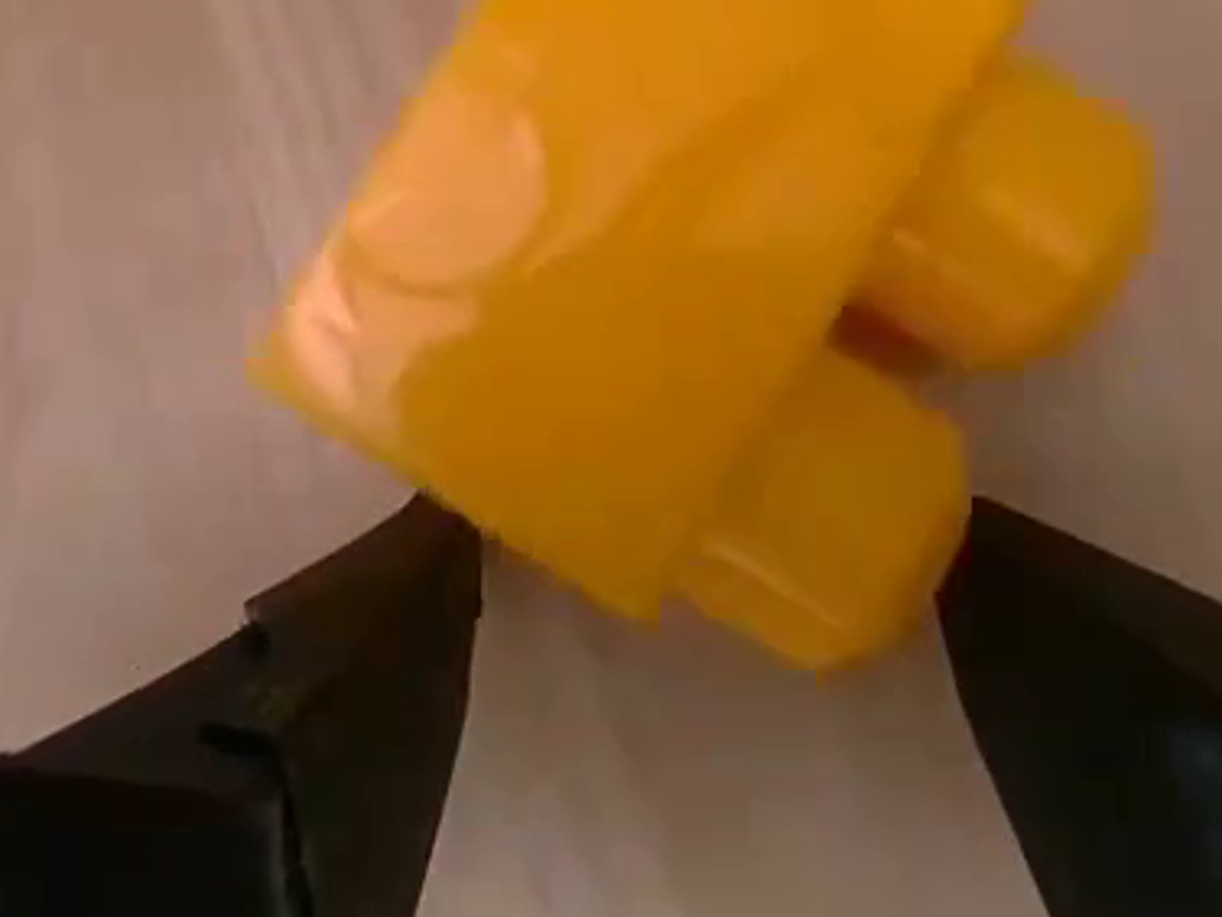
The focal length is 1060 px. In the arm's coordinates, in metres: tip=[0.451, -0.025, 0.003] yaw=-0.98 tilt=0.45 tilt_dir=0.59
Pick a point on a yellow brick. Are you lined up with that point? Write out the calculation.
Yellow brick: at (641, 274)
Spot straight below the gripper: (713, 564)
Offset right in the image ≈ -0.008 m
Offset up in the image ≈ 0.024 m
Image right, in the arm's axes = (cos(yaw), sin(yaw)) = (cos(-0.98), sin(-0.98)) = (0.557, -0.830)
Image up, in the arm's axes = (-sin(yaw), cos(yaw)) = (0.830, 0.557)
Move = offset right × image right + offset up × image up = -0.008 × (0.557, -0.830) + 0.024 × (0.830, 0.557) = (0.015, 0.020) m
Goal = tip + move = (0.451, -0.025) + (0.015, 0.020) = (0.466, -0.005) m
Distance to move = √(0.015² + 0.020²) = 0.025 m
Lined up (within 0.02 m)? 0.025 ≥ 0.02, so no
